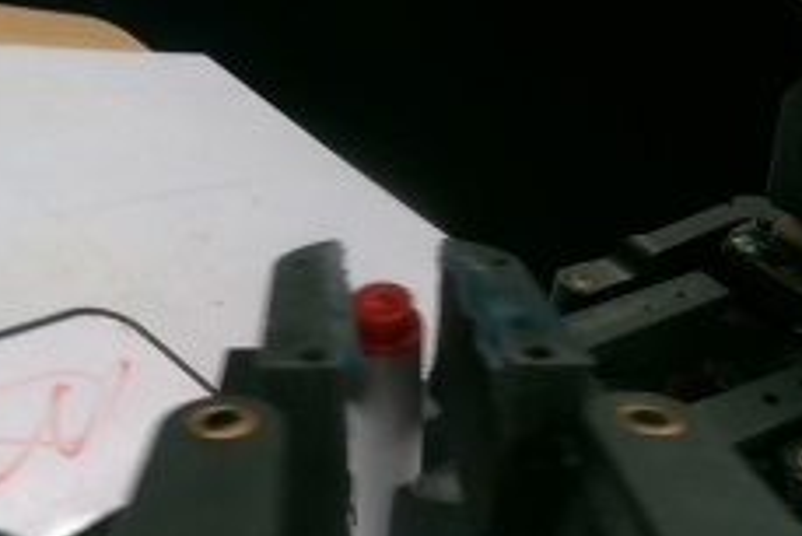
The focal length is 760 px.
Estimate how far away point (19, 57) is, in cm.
43.6
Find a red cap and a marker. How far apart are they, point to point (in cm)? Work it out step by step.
Red cap: pixel (390, 324), depth ≈ 10.0 cm
Marker: pixel (383, 422), depth ≈ 10.6 cm
Gap across the image ≈ 1.3 cm
Depth gap = 10.6 - 10.0 = 0.6 cm
Total distance = √(gap across the image² + depth gap²) = √(1.3² + 0.6²) = 1.4 cm
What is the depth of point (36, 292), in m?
0.28
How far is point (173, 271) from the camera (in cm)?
33.8
